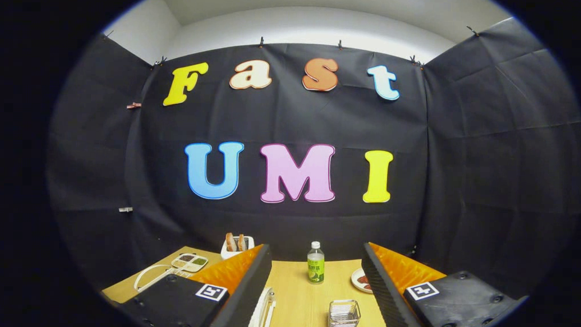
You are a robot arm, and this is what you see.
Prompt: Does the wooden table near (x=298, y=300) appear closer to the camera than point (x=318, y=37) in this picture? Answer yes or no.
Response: yes

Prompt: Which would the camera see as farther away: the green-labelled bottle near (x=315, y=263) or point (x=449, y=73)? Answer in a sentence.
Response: Point (x=449, y=73) is further away.

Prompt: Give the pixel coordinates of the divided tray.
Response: (x=190, y=262)

